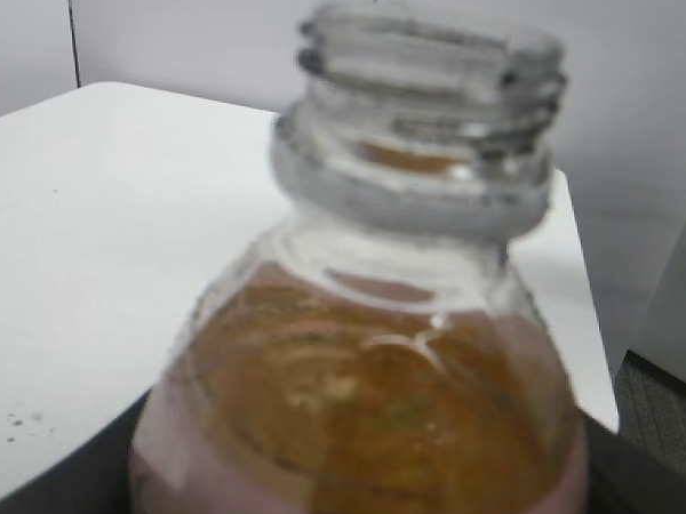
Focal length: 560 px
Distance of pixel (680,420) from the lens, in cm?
121.2cm

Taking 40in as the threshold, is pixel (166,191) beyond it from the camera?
nope

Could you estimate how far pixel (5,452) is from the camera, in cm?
22.8cm

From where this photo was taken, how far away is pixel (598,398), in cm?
29.6cm

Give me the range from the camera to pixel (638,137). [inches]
23.1in

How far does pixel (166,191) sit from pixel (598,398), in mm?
346mm

